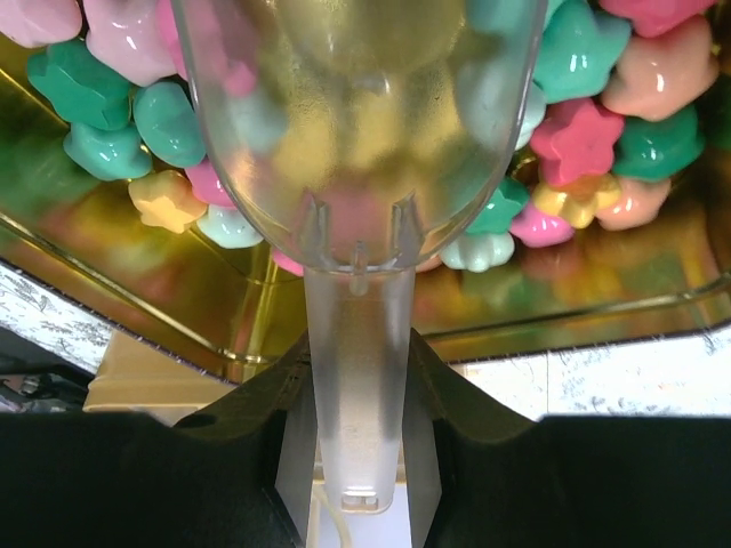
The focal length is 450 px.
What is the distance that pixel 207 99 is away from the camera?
0.08m

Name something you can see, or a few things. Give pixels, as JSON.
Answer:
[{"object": "clear scoop", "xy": [353, 138]}]

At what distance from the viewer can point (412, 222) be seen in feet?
0.30

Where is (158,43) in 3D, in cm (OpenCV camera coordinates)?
(-4.7, -5.3, 10.0)

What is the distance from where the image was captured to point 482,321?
0.15 meters

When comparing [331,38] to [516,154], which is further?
[516,154]

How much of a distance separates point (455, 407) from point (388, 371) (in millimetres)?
29

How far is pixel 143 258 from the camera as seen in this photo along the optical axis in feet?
0.52

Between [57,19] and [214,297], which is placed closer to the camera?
[57,19]

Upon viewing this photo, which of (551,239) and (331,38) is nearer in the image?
(331,38)

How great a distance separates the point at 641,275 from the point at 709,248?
0.062 ft

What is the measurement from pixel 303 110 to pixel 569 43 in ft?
0.23

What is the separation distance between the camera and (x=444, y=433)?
0.07 m

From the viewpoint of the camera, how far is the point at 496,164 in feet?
0.30

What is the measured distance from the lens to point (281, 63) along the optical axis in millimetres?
77

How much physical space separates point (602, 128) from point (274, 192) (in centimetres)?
9.1

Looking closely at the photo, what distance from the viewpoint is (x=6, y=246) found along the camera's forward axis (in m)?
0.12

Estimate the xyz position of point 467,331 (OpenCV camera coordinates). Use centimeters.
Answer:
(3.5, 1.8, 15.4)
